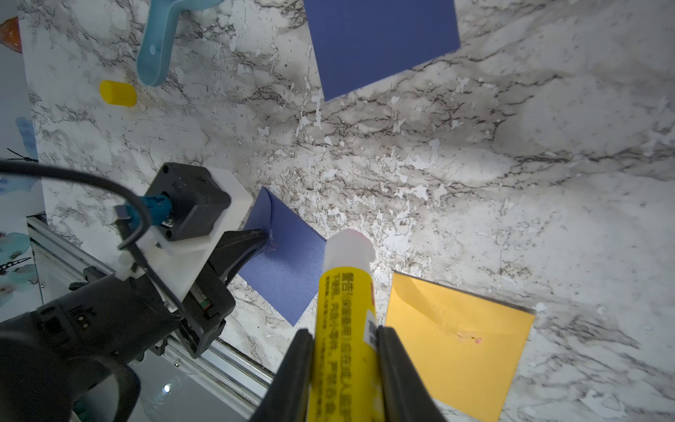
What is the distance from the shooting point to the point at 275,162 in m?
0.24

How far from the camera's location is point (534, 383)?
0.19m

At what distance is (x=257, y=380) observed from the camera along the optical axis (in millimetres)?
316

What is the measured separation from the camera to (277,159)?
242mm

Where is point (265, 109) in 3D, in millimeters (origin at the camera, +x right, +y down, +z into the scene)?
(-74, -93, 236)

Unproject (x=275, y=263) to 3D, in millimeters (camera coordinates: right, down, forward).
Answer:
(-73, 57, 267)

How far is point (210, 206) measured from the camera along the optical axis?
0.13 m

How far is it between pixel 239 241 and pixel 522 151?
241mm

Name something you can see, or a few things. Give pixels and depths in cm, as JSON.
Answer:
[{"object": "envelope", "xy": [289, 267], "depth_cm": 26.1}, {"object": "glue stick", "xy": [343, 310], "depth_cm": 7.9}]

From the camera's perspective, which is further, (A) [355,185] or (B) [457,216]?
(A) [355,185]

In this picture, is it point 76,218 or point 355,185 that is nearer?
point 355,185

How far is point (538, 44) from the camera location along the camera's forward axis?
15.4cm

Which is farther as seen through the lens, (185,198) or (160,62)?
(160,62)

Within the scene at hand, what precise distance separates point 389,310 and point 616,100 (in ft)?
0.70

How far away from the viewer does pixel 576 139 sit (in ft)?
0.51

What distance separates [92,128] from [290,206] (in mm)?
342

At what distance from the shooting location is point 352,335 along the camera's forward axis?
0.07 meters

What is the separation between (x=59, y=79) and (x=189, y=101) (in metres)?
0.27
